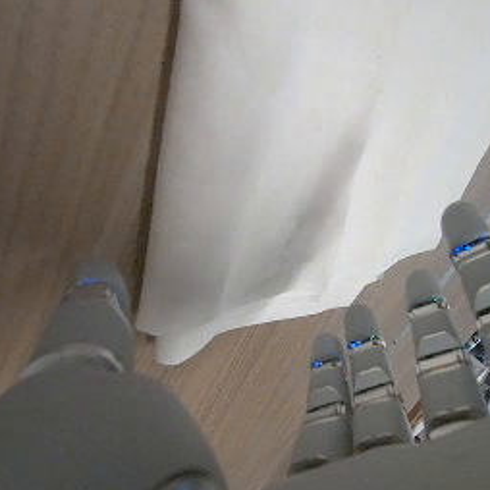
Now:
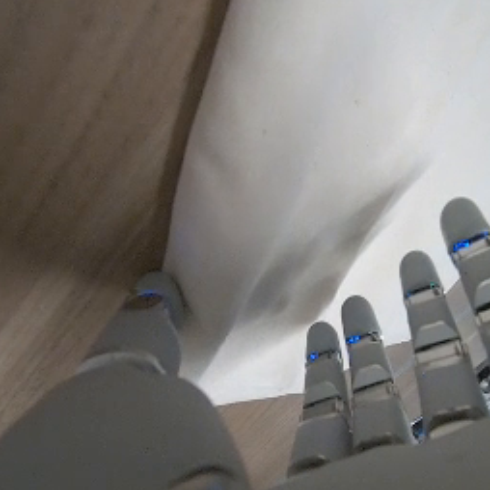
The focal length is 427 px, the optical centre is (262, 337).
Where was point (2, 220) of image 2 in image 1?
[80, 149]
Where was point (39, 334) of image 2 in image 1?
[120, 257]
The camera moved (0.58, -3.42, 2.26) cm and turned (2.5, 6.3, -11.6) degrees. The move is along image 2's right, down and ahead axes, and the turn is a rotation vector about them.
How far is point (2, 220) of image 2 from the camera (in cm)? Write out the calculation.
In image 1: (80, 149)
Lens distortion: small, but non-square pixels can throw off triangulation
Depth by eye ≈ 11.1 cm
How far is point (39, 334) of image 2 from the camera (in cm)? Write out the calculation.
In image 1: (120, 257)
Lens distortion: small, but non-square pixels can throw off triangulation
Depth by eye ≈ 14.3 cm
